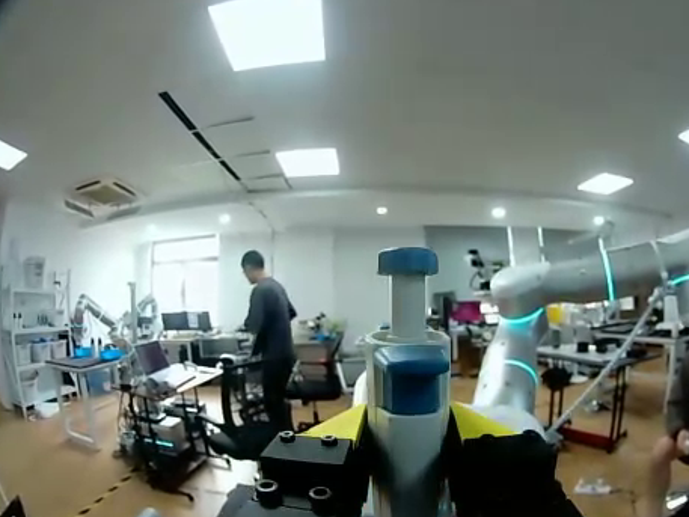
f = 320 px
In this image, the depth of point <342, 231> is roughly 547.6 cm.
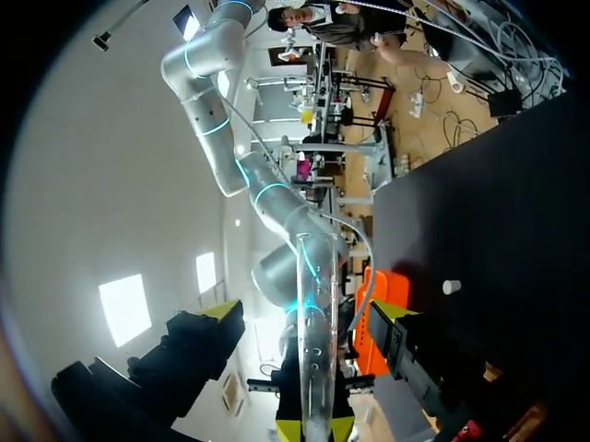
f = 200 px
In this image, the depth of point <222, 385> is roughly 266.1 cm.
